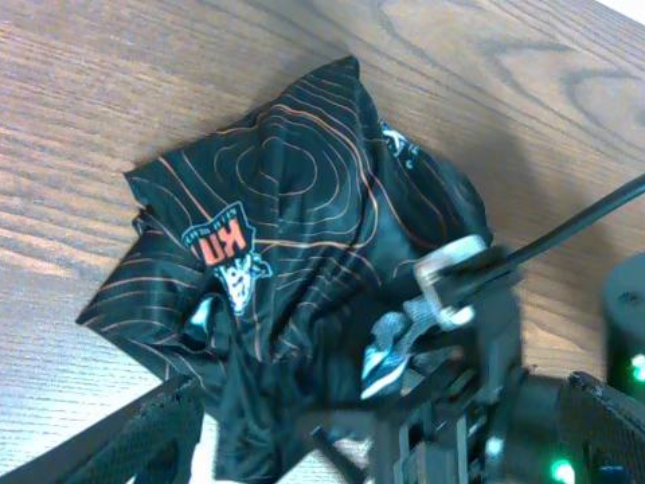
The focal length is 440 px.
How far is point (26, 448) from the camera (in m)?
0.248
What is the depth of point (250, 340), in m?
0.270
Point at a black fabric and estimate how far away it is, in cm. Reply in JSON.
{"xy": [301, 203], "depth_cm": 27.1}
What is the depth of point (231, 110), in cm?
30.3
